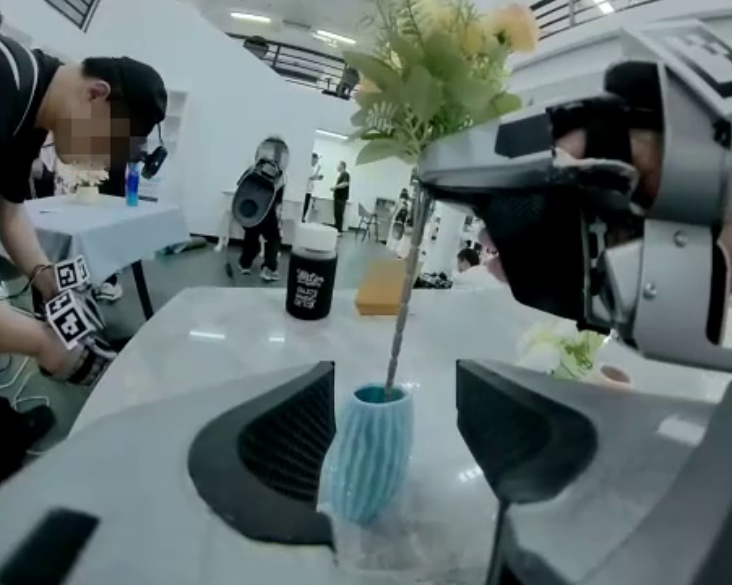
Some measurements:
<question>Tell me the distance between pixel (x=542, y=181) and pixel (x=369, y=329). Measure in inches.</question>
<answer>14.9 in.</answer>
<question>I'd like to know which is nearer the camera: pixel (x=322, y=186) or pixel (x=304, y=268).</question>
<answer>Pixel (x=304, y=268).</answer>
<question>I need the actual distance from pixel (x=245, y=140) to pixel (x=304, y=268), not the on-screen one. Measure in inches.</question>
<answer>125.5 in.</answer>
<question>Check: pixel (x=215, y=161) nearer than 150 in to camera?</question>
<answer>Yes.</answer>
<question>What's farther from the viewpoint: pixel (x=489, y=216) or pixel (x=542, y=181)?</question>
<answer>Pixel (x=489, y=216).</answer>
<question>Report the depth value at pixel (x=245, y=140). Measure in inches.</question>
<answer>101.9 in.</answer>
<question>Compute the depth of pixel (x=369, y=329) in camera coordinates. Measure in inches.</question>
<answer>17.4 in.</answer>
